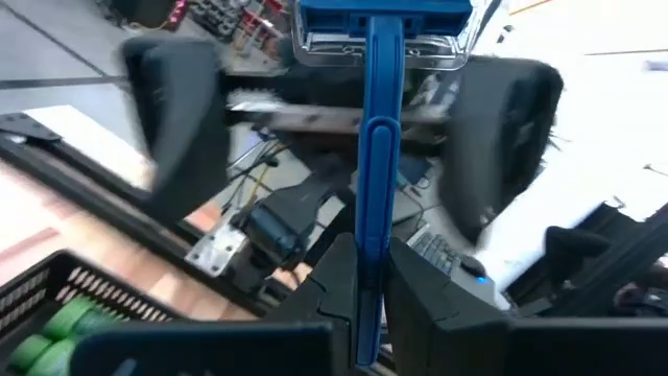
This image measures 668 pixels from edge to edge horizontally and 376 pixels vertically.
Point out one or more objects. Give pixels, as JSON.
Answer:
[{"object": "blue razor", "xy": [373, 157]}]

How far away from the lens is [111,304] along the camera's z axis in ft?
1.142

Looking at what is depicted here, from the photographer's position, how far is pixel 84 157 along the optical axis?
499mm

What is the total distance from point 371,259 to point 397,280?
14 millimetres

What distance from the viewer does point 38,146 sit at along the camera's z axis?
467 millimetres

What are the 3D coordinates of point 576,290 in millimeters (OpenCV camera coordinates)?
(301, 126, 420)

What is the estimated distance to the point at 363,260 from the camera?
93 millimetres

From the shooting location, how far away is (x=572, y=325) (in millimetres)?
35

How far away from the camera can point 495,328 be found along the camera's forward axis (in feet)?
0.137

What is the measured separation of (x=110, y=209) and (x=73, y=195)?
0.048 meters

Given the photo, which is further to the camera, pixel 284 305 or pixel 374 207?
pixel 374 207

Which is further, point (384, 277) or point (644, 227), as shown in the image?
point (644, 227)

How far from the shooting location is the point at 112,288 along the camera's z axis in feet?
1.124

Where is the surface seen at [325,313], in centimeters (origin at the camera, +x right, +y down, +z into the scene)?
(-0.2, 2.2, 6.0)

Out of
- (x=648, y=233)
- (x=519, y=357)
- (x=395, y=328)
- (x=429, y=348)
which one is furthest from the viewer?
(x=648, y=233)

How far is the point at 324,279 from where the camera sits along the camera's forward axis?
74mm

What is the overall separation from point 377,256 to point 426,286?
0.023 meters
